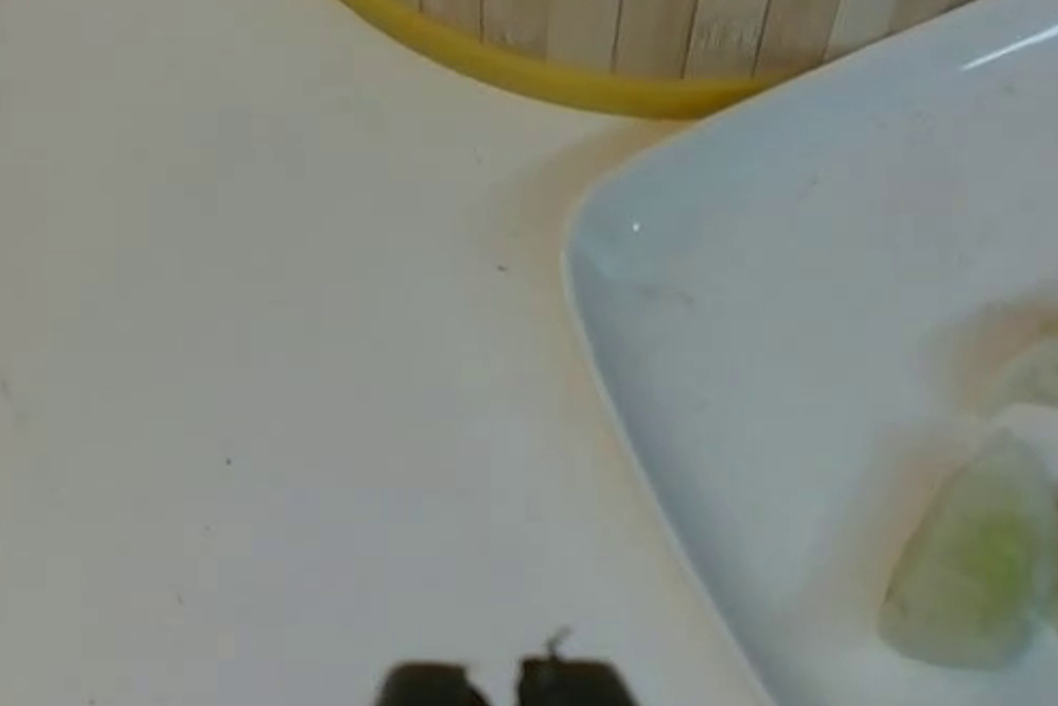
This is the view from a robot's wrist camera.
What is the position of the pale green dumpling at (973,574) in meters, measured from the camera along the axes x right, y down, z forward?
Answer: (0.113, 0.056, 0.429)
